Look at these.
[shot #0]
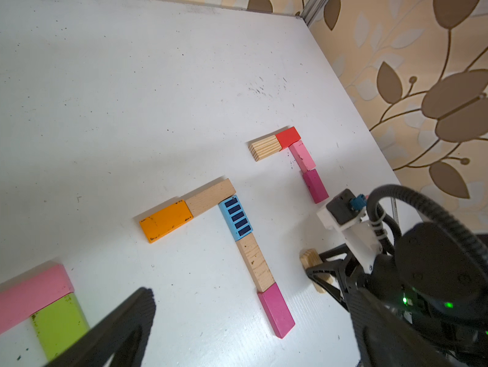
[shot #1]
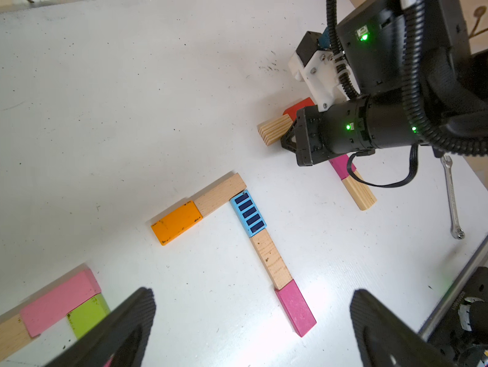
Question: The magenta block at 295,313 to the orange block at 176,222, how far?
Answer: about 18.9 cm

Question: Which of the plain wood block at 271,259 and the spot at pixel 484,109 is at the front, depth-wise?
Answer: the spot at pixel 484,109

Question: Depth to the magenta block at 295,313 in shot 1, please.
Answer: about 26.3 cm

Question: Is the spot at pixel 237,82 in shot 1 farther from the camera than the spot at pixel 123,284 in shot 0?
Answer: yes

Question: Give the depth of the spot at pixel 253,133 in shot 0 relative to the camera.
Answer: about 38.7 cm

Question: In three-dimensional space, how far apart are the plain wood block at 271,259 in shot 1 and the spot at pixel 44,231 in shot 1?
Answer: about 27.3 cm

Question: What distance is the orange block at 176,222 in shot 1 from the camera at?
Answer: about 26.6 cm

